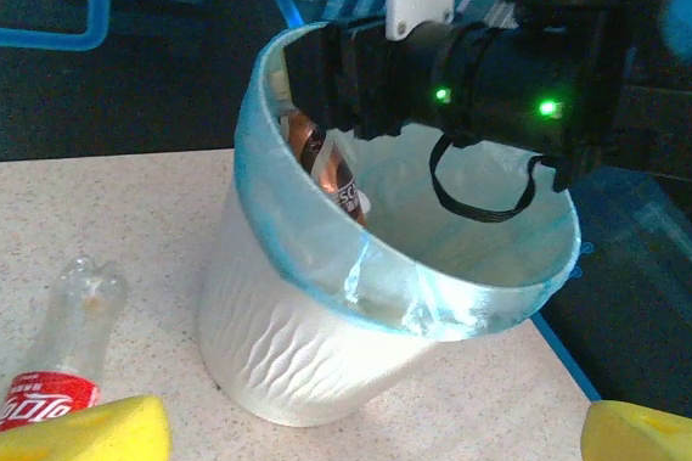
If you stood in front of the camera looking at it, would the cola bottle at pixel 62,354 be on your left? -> no
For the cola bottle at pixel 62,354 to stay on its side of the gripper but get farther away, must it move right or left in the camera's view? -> left
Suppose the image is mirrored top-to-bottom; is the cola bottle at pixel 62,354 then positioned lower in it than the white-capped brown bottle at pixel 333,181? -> no
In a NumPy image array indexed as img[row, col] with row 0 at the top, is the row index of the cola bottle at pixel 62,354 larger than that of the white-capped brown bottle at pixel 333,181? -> yes
